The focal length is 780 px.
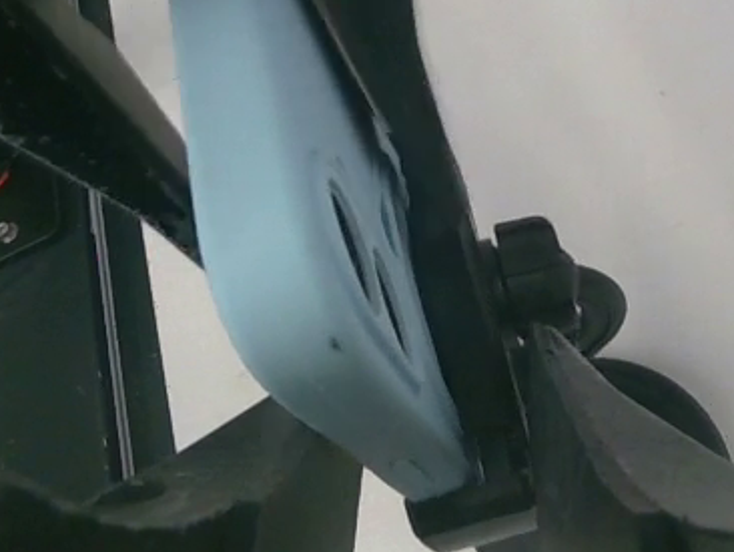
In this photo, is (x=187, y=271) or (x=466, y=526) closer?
(x=466, y=526)

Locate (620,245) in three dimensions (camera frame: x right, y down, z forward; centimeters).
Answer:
(12.2, -1.4, 36.4)

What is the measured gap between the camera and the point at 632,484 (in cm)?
7.6

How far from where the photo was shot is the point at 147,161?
0.119 meters

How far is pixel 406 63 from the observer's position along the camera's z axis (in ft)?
0.385

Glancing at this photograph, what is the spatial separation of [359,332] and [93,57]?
59mm

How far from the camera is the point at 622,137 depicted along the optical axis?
38.7 centimetres

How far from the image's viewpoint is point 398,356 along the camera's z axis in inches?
3.99

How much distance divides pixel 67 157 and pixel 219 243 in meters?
0.047

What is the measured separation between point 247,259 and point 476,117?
14.32 inches

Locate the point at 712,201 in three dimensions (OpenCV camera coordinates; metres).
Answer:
(0.164, -0.035, 0.355)

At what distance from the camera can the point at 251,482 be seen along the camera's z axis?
3.22 inches

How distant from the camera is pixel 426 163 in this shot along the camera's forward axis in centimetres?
12.9

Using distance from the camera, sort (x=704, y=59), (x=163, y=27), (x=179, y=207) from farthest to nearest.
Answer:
1. (x=163, y=27)
2. (x=704, y=59)
3. (x=179, y=207)

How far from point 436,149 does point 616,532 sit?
0.074 metres

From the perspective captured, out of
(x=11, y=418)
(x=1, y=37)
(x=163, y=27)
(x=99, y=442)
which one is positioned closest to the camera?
(x=1, y=37)

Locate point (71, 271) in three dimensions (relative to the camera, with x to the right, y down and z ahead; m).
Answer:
(-0.175, -0.003, 0.489)

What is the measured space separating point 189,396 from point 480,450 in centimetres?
31.0

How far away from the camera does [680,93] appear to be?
0.384 metres

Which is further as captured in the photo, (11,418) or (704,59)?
(11,418)

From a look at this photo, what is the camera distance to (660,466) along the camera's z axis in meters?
0.082

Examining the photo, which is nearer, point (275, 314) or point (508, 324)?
point (275, 314)
